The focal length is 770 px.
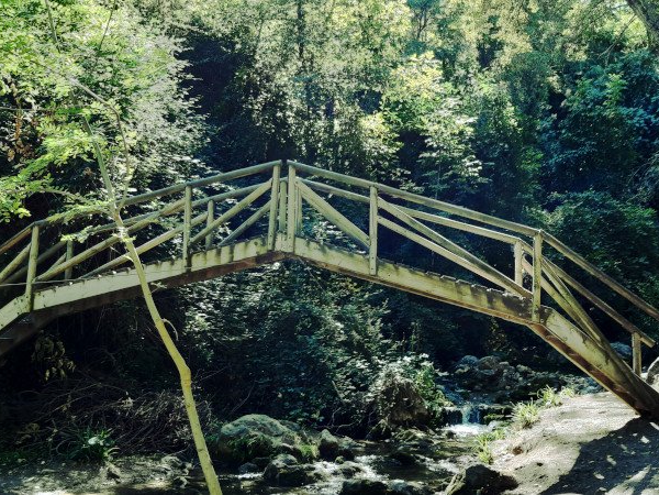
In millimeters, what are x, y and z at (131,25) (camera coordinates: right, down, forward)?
(-3503, -3913, 13631)

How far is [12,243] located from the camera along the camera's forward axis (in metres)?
10.9

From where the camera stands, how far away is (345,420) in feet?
47.4

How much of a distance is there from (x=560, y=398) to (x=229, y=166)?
11858 millimetres

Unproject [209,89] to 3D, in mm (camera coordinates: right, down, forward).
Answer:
(-3494, -4584, 22368)

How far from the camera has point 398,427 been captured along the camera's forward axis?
46.9 ft

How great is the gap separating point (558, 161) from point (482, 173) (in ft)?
14.5

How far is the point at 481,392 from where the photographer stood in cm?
1851

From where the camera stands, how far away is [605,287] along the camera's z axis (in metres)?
22.1

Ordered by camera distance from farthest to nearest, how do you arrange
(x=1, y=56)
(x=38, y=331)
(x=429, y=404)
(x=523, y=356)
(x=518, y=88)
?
(x=518, y=88) → (x=523, y=356) → (x=429, y=404) → (x=38, y=331) → (x=1, y=56)

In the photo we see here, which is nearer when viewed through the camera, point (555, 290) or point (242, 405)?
point (555, 290)

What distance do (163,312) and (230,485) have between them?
422 cm

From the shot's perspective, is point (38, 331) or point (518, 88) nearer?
point (38, 331)

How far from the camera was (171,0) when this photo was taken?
20.8 metres

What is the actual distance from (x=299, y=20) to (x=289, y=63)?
123 centimetres

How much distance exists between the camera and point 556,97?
32.5 m

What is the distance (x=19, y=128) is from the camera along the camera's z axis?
33.7 feet

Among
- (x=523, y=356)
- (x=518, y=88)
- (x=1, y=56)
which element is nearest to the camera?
(x=1, y=56)

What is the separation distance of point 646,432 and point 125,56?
798 cm

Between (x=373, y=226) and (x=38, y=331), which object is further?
(x=38, y=331)

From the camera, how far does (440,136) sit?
2421cm

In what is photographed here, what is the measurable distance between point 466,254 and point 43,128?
213 inches

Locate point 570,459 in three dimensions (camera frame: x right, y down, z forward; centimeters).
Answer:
(279, 245, 881)
